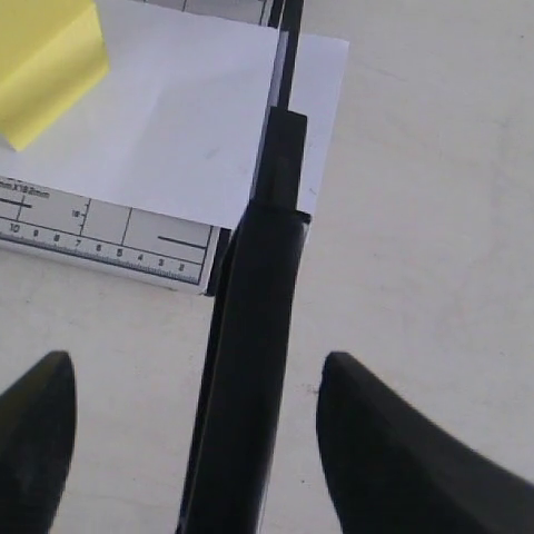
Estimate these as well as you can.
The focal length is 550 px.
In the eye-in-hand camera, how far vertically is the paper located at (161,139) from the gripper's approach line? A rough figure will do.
Up by 28 millimetres
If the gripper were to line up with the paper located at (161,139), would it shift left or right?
Left
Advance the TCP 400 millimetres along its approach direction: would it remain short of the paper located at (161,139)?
No
